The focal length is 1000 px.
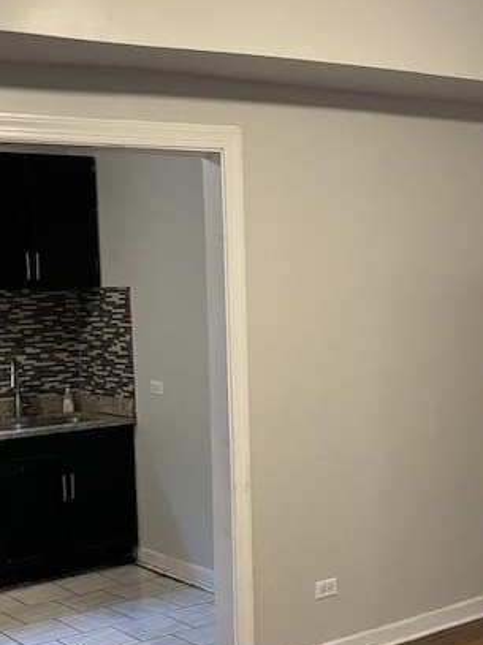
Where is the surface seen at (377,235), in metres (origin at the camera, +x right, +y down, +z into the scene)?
(0.56, -0.35, 4.31)

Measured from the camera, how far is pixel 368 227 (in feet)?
14.0

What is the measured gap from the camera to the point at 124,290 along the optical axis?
5.78m

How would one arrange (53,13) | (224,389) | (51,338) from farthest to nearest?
(51,338), (224,389), (53,13)

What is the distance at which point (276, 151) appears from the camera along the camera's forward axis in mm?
3994

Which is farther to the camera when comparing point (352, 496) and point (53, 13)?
point (352, 496)

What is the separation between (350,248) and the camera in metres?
4.22

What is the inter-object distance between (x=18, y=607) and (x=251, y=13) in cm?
318

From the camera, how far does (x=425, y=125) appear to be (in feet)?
14.7

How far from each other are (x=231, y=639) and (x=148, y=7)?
2.33 metres

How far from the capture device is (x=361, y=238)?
426 cm

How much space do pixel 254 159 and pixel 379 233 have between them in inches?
27.8

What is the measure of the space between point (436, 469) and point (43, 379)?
2644mm

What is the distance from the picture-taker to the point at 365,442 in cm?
428

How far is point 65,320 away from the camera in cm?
620

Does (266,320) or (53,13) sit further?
(266,320)

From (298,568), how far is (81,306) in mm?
2681

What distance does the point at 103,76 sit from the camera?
3.51 metres

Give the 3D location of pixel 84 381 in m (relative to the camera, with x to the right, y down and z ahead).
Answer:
(-0.98, 0.37, 6.19)

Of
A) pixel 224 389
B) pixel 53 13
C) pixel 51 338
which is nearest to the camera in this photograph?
pixel 53 13

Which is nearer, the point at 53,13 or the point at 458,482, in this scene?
the point at 53,13

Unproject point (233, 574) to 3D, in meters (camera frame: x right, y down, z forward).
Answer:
(-0.03, 0.99, 3.85)

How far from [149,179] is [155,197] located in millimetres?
110
